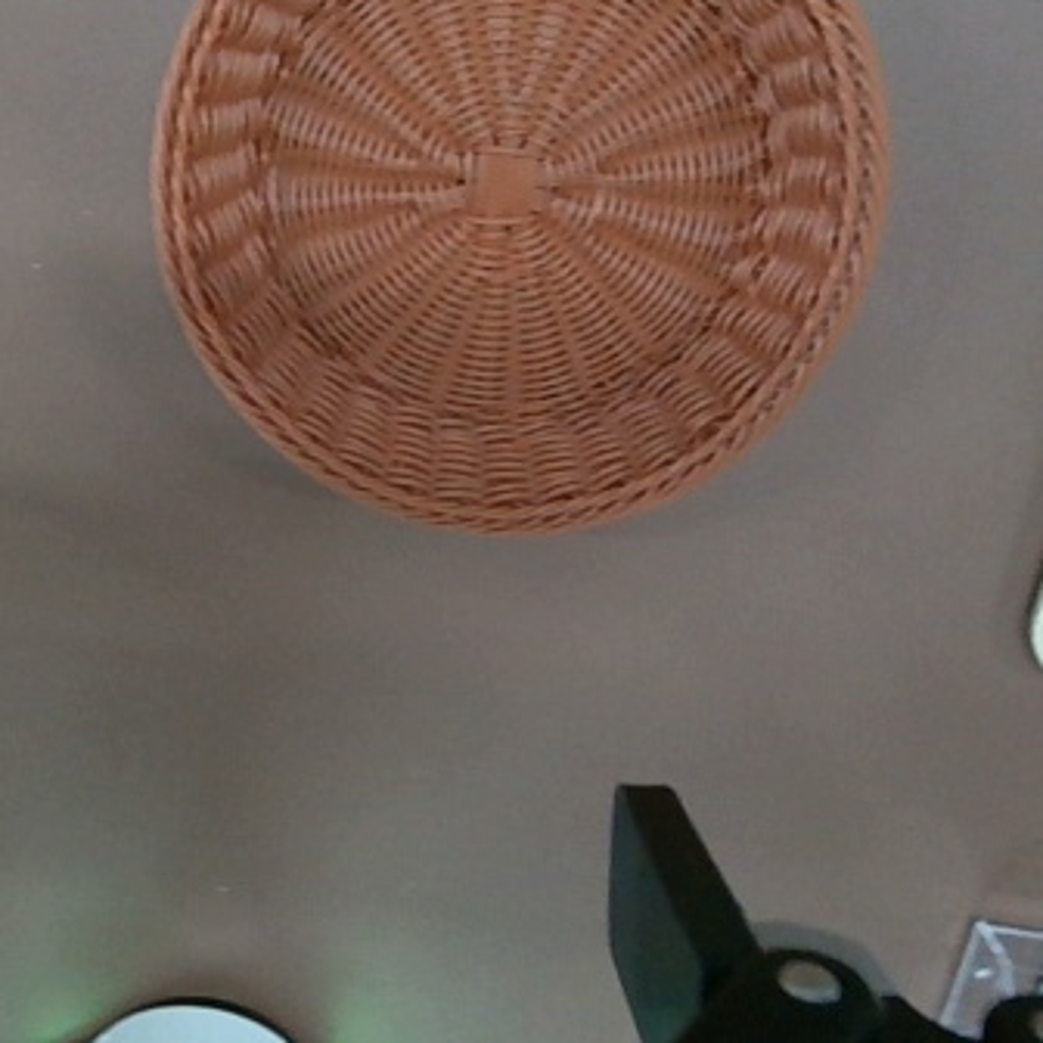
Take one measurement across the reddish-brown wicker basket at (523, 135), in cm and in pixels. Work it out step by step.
Actual span ≈ 29.0 cm
Edge pixels: (156, 164), (886, 164)
Span in the image = 886 − 156 = 730 px
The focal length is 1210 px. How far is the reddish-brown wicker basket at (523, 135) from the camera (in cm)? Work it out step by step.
Depth = focal length × actual span / span in the image = 1210 × 29.0 / 730 = 48.1 cm
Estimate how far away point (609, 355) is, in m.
0.544
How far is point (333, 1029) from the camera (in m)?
0.692
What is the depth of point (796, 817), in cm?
62.6
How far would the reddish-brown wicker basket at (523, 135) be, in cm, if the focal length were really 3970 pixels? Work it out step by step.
Depth = focal length × actual span / span in the image = 3970 × 29.0 / 730 = 157.7 cm
